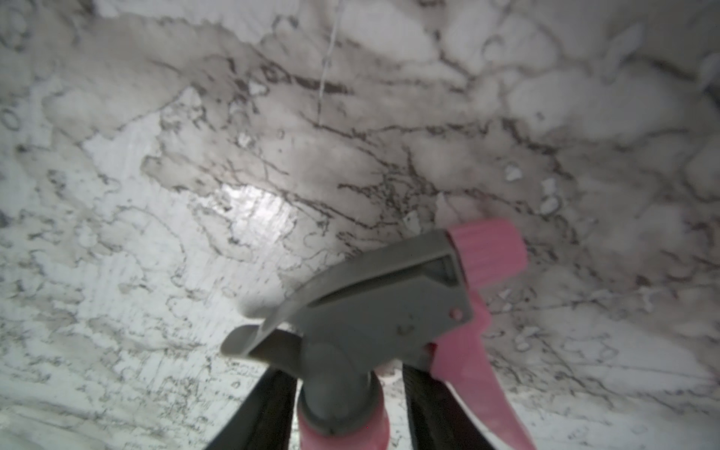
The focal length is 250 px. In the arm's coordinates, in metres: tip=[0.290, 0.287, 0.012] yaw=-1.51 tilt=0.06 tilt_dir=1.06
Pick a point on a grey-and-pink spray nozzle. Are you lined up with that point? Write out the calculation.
Grey-and-pink spray nozzle: at (396, 300)
Going straight down, the gripper lands at: (352, 362)
Offset right in the image ≈ 0.011 m
Offset up in the image ≈ 0.039 m
Image right, in the arm's axes = (cos(yaw), sin(yaw)) = (cos(-1.51), sin(-1.51)) = (0.061, -0.998)
Image up, in the arm's axes = (-sin(yaw), cos(yaw)) = (0.998, 0.061)
Move = offset right × image right + offset up × image up = 0.011 × (0.061, -0.998) + 0.039 × (0.998, 0.061) = (0.040, -0.009) m
Target = tip + move = (0.290, 0.287) + (0.040, -0.009) = (0.330, 0.278) m
Distance to move = √(0.040² + (-0.009)²) = 0.041 m
Lined up (within 0.02 m)? 0.041 ≥ 0.02, so no
